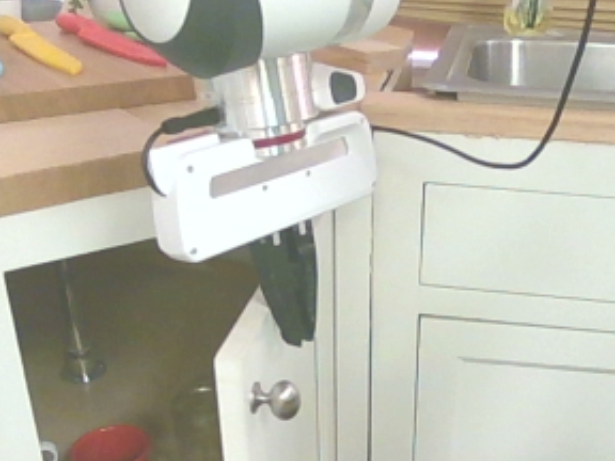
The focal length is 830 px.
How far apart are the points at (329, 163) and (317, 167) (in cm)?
1.4
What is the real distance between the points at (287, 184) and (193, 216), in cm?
8.6
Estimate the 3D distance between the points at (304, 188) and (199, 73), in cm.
17.6
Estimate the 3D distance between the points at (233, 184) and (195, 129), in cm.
4.6
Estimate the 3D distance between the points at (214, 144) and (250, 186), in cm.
4.2
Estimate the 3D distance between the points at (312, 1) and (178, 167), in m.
0.15
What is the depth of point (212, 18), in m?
0.43
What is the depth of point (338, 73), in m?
0.62
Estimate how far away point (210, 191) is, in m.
0.57
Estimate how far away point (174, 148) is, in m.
0.56
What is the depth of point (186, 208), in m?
0.56
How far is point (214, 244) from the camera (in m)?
0.58
